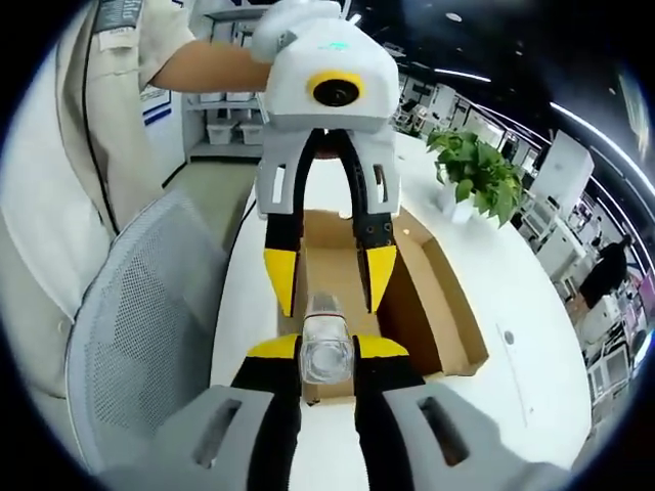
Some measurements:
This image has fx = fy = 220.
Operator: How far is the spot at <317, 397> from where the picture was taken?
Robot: Approximately 0.168 m
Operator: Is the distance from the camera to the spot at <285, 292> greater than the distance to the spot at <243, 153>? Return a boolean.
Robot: False
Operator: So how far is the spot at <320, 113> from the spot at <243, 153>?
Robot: Approximately 2.403 m
